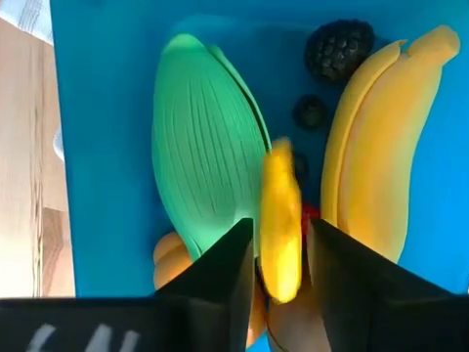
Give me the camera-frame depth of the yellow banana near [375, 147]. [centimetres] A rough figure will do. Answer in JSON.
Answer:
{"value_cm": 12}
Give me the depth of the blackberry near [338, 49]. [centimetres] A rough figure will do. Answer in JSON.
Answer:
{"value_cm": 12}
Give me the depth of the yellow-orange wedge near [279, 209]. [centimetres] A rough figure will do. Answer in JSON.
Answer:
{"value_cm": 10}
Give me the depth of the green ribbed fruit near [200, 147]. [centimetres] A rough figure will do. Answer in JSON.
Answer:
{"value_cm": 11}
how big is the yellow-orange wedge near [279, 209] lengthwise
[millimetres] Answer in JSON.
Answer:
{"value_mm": 57}
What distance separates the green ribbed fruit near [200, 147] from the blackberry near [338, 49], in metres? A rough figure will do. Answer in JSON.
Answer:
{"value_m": 0.07}
